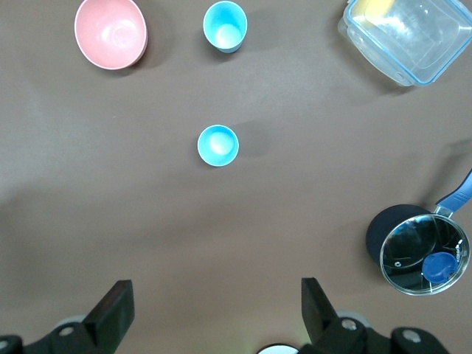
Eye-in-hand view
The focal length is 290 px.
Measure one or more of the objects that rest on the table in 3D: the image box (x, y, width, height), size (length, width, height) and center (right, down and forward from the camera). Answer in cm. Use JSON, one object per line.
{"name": "blue cup", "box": [198, 125, 41, 42], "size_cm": [8.2, 8.0, 2.7], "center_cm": [-3.6, -6.6, 59.9]}

